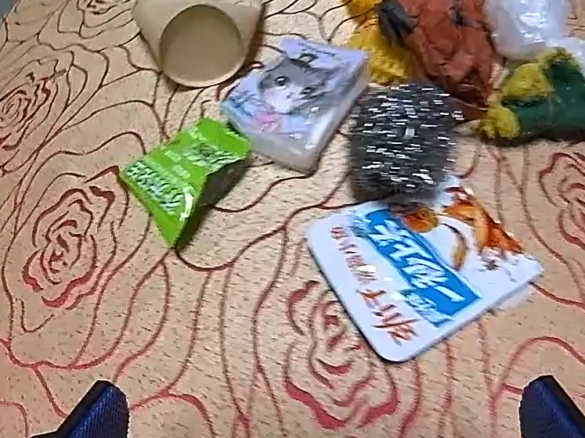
If the items were listed from top to bottom as they appear in the image, would the beige paper cup come after the green snack packet @ column 185, row 174?
No
Trimming the picture strip by strip from its bottom, does the green snack packet @ column 185, row 174 survive longer than the beige paper cup?
No
To centre the green snack packet @ column 185, row 174 in a zoomed-in view, which direction should the view window pan, right or left?
Left
